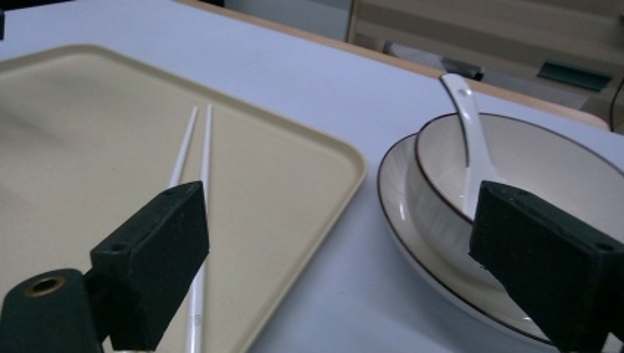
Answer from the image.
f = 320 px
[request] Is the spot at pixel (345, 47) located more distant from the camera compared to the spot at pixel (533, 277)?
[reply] yes
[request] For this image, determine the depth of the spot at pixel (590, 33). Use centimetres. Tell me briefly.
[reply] Close to 103.7 centimetres.
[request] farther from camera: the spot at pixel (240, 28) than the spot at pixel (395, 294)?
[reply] yes
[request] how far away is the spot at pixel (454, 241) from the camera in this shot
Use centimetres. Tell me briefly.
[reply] Approximately 14.9 centimetres.
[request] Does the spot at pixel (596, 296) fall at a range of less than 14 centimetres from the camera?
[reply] yes
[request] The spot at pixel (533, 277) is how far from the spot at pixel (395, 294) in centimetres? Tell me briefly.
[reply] Estimated: 11.7 centimetres.
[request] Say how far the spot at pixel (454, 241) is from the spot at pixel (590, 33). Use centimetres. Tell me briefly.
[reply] roughly 132.3 centimetres
